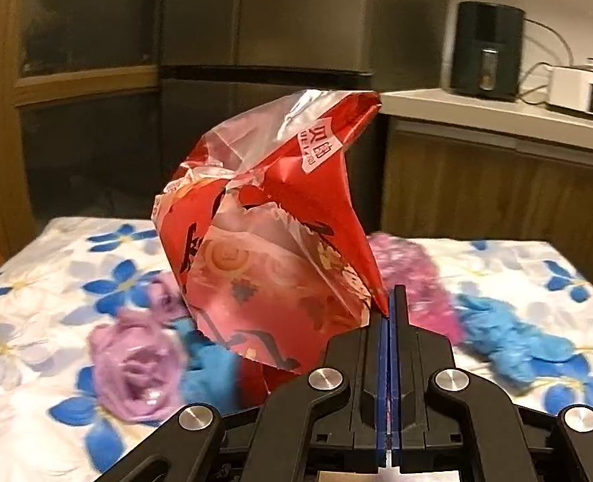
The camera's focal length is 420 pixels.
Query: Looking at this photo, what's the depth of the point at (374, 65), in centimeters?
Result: 90.0 centimeters
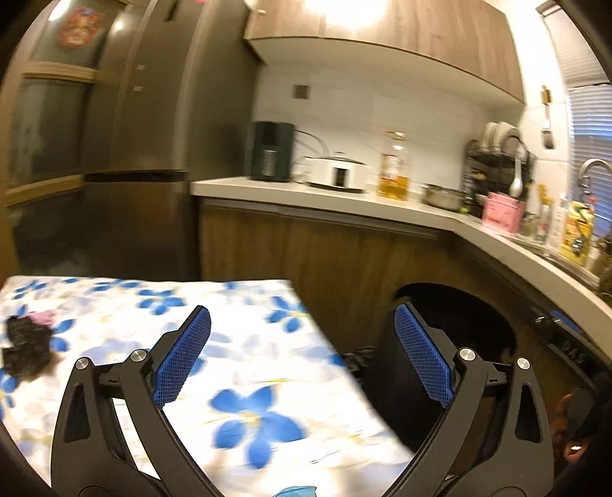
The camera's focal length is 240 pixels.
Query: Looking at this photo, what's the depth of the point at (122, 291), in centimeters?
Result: 33.2 centimeters
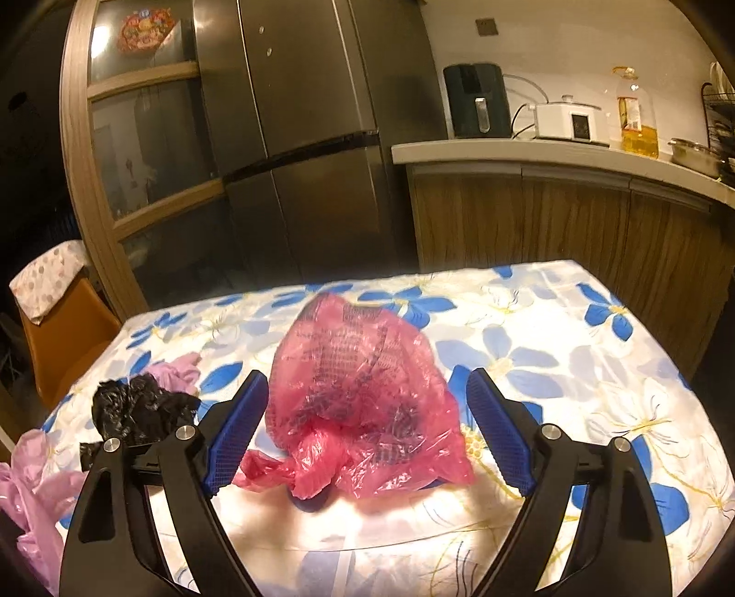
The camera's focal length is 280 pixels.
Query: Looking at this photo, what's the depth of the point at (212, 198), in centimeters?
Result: 102.6 centimeters
